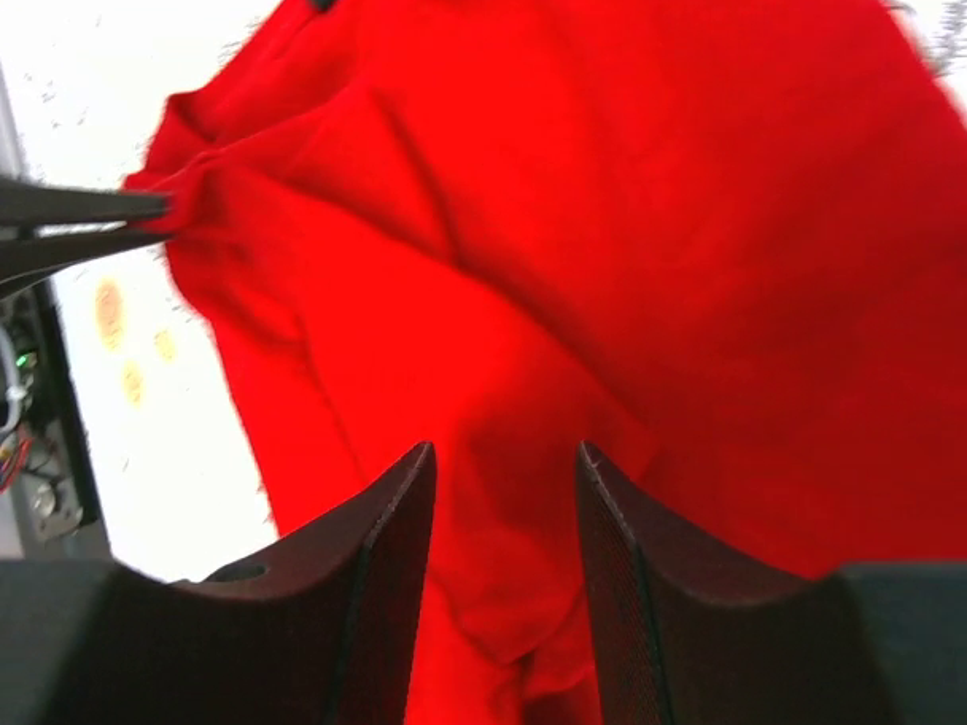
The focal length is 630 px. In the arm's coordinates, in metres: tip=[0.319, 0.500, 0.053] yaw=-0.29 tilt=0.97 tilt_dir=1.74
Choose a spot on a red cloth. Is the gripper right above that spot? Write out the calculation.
Red cloth: pixel (691, 228)
Going straight down, the gripper lands at: (540, 445)
Error right in the image: about 0.039 m
Error up in the image: about 0.052 m
Image right, in the arm's axes = (cos(yaw), sin(yaw)) = (cos(-0.29), sin(-0.29)) = (0.958, -0.286)
Image up, in the arm's axes = (-sin(yaw), cos(yaw)) = (0.286, 0.958)
Move = error right * image right + error up * image up = 0.039 * (0.958, -0.286) + 0.052 * (0.286, 0.958) = (0.052, 0.039) m
New position = tip + move = (0.319, 0.500) + (0.052, 0.039) = (0.371, 0.539) m
Length of the move = sqrt(0.052^2 + 0.039^2) = 0.065 m
Lined up (within 0.02 m)? 0.065 >= 0.02, so no
